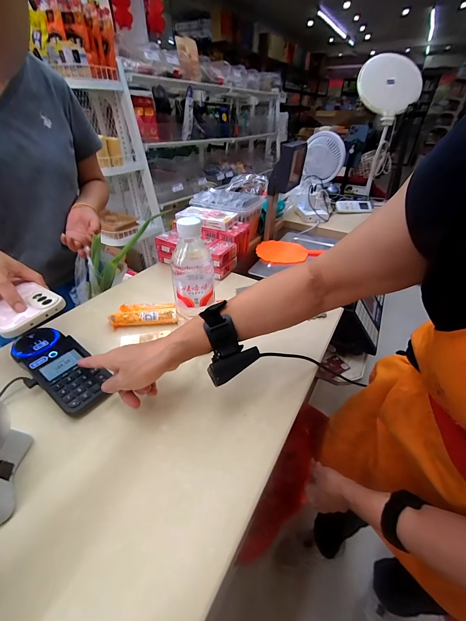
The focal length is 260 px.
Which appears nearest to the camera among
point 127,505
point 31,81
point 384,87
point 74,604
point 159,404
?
point 74,604

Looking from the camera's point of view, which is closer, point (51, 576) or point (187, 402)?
point (51, 576)

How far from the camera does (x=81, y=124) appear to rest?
65.5cm

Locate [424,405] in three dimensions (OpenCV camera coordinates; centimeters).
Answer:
(28.4, 14.1, 38.4)

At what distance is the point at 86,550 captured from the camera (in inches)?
9.97

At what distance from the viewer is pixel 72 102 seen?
0.614m

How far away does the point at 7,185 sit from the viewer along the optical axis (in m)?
0.525

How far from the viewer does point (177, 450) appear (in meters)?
0.328

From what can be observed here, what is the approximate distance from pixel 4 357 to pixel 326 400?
1.400m

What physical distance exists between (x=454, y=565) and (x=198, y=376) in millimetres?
359

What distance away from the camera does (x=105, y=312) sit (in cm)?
54.9

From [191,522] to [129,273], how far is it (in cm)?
155.0

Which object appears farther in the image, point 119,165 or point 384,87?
point 119,165

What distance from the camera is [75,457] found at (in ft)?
1.036

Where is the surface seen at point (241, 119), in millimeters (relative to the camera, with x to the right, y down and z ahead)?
(68, -1592, 2160)

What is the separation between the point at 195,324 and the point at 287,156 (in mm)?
606

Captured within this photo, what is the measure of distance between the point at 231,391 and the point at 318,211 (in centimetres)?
83.4

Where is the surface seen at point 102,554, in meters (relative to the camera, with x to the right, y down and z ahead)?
(-0.127, 0.237, 0.252)

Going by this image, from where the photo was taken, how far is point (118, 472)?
0.306 meters

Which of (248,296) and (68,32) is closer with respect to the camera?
(248,296)

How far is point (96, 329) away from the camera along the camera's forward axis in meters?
0.505

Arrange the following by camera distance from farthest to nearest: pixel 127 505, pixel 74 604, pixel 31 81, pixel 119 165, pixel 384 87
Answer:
pixel 119 165 > pixel 384 87 > pixel 31 81 > pixel 127 505 > pixel 74 604

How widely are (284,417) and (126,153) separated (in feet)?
5.464
